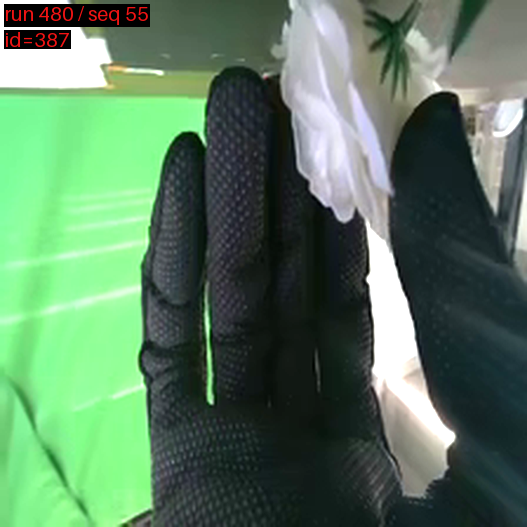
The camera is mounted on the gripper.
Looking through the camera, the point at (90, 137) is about 93.0 centimeters away.
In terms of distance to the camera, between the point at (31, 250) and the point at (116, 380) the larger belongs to the point at (116, 380).
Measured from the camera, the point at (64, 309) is 95.4 centimeters away.
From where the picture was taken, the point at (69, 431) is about 100.4 centimeters away.
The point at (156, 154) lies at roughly 103.1 centimeters from the camera.
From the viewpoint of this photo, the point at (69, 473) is 102.3 centimeters away.
